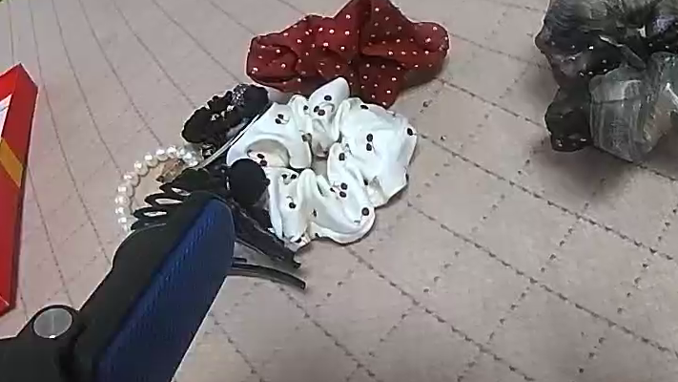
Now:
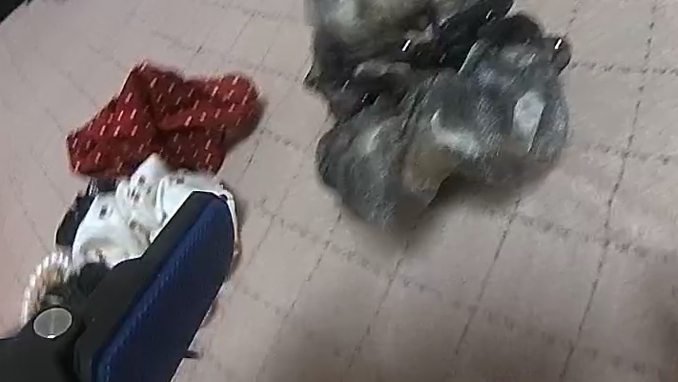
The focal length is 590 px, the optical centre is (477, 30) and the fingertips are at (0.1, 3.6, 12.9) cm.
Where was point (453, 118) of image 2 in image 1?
out of view
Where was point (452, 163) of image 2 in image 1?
[669, 127]
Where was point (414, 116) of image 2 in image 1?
[656, 81]
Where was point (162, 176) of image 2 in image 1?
[344, 99]
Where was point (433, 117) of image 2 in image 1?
[667, 86]
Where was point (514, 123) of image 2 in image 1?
out of view
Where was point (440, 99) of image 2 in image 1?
[672, 74]
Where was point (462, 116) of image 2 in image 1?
out of view
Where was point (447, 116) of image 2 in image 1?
out of view
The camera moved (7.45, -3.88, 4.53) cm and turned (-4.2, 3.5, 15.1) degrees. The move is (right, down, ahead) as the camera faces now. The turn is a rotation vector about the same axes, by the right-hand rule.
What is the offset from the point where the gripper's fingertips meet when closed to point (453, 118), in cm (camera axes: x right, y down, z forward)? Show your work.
In image 1: out of view, so can't triangulate
Estimated depth ≈ 17.3 cm
Right of the camera = (x − centre x) × depth / focal length = (453 − 477) × 17.3 / 590 = -0.7 cm
Down from the camera = (y − centre y) × depth / focal length = (118 − 30) × 17.3 / 590 = 2.6 cm
From the fingertips = (right, down, depth) − fingertips = (-0.7, 2.6, 17.3) − (0.1, 3.6, 12.9) = (-0.8, -1.0, 4.4) cm
Between the fingers? no
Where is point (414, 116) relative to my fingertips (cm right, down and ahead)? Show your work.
In image 1: (656, 81)
Lens distortion: small
With the camera's turn undone = (656, 81) rotated by (4.2, -3.5, -15.1) degrees = (619, -5)
Parallax in x = 619 − 414 = 205 px
Pixels from centre = 619 − 477 = 142 px
Depth = (focal length × move right − pixels from centre × move ahead) / parallax = (590 × 7.45 − 142 × 4.53) / 205 = (4395.5 − 643.26) / 205 = 3752.24 / 205 = 18.3 cm
Right of the camera = (x − centre x) × depth / focal length = (414 − 477) × 18.3 / 590 = -2.0 cm
Down from the camera = (y − centre y) × depth / focal length = (116 − 30) × 18.3 / 590 = 2.7 cm
From the fingertips = (right, down, depth) − fingertips = (-2.0, 2.7, 18.3) − (0.1, 3.6, 12.9) = (-2.1, -0.9, 5.4) cm
Between the fingers? no
